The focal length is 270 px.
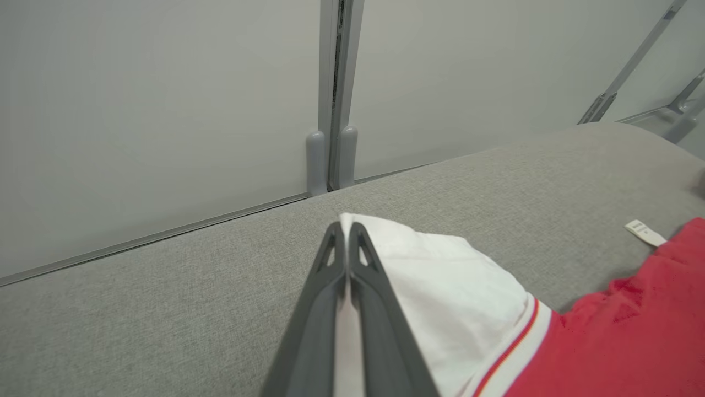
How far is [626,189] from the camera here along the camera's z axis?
0.314m

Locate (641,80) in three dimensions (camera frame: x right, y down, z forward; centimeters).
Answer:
(106.8, -48.1, 92.5)

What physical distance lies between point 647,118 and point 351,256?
188.0cm

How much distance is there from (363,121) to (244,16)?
276 millimetres

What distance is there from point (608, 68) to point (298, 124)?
1002mm

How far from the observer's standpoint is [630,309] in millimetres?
181

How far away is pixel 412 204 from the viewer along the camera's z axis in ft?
0.851

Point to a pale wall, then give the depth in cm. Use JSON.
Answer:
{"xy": [164, 110], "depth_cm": 37.7}

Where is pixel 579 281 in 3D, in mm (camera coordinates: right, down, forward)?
(180, 56, 208)

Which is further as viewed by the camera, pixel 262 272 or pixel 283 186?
pixel 283 186

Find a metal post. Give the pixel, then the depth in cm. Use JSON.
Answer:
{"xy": [333, 94], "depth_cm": 49.3}

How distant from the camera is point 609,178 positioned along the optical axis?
328mm

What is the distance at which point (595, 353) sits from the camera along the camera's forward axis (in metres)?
0.164

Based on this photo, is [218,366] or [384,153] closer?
[218,366]

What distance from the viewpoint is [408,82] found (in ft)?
1.747

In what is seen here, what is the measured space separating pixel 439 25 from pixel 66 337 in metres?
0.615

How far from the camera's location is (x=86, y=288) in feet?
0.592

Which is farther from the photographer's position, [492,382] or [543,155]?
[543,155]

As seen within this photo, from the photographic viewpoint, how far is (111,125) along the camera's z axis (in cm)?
35.9
